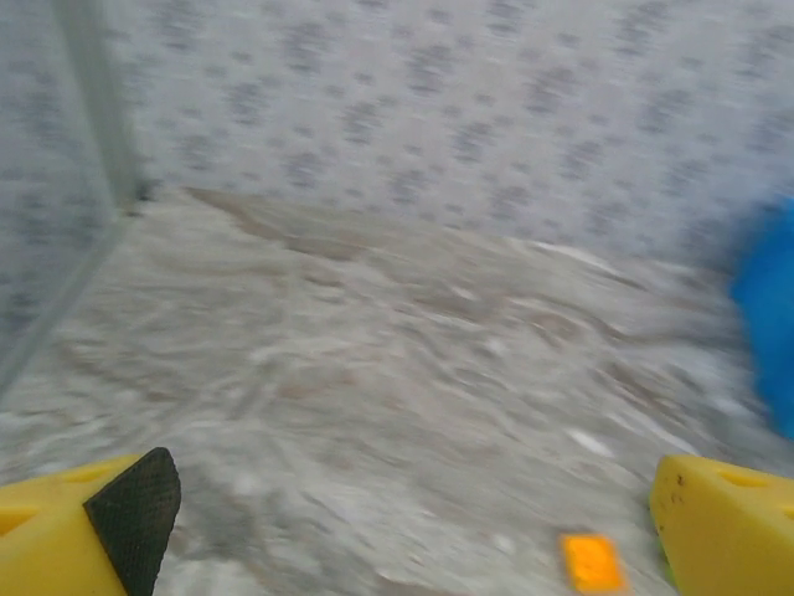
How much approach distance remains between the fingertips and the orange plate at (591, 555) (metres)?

0.144 meters.

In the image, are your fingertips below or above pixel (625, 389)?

Below.

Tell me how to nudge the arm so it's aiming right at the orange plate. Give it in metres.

0.120 meters right, 0.215 meters down.

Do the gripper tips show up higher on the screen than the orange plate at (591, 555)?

Yes.

